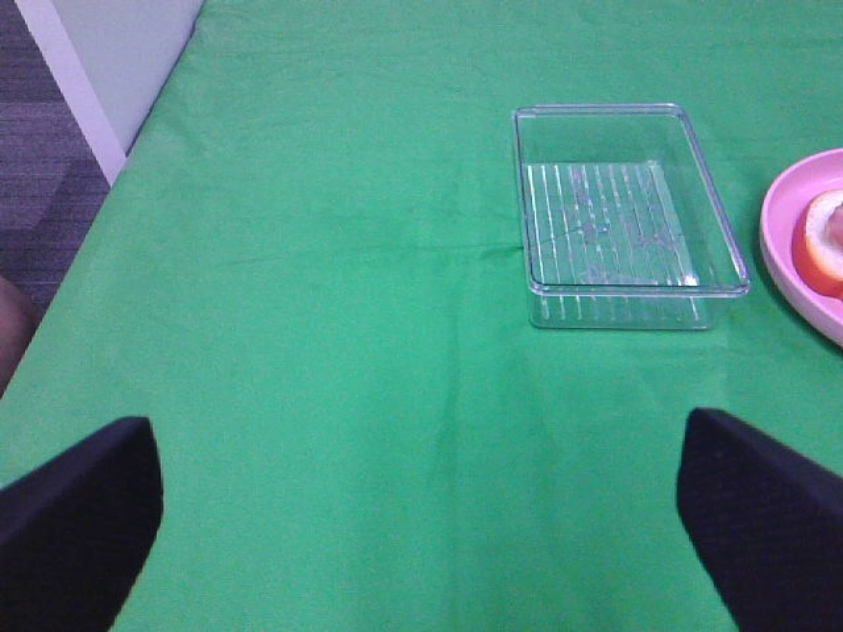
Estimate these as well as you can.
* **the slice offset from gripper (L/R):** Right by 11 inches
